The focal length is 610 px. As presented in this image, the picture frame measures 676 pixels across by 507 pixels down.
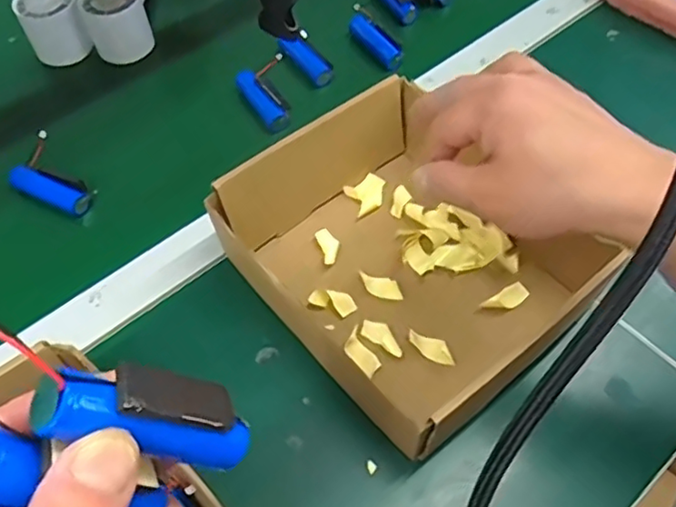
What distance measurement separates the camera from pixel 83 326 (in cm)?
40.7

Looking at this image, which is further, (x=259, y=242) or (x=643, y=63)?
(x=643, y=63)

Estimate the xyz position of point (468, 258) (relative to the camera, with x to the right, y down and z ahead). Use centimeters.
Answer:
(9.2, 0.4, 43.1)

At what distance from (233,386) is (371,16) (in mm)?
395

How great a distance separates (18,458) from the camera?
16.0 centimetres

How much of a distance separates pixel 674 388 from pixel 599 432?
6.6 cm

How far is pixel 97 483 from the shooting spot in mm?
159

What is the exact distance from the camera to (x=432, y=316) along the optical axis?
0.414 meters

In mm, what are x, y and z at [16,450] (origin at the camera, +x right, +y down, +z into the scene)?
(-83, 51, 159)

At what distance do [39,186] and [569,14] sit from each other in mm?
486

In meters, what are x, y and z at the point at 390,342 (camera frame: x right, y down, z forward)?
(0.034, 0.058, 0.399)

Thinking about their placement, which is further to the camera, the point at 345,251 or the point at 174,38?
the point at 174,38

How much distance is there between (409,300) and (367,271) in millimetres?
36

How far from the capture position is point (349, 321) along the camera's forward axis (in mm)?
413

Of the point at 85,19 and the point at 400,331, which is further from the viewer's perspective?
the point at 85,19

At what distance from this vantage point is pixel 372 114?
456 millimetres

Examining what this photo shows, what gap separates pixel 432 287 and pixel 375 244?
0.051 m

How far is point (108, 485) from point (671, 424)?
0.381 meters

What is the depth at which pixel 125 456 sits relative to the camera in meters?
0.164

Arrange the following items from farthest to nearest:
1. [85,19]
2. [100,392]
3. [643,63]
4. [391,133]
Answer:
[643,63]
[85,19]
[391,133]
[100,392]

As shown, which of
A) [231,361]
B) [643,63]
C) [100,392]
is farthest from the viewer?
[643,63]

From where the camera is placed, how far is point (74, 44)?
56.2cm

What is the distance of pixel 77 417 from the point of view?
16.2 cm
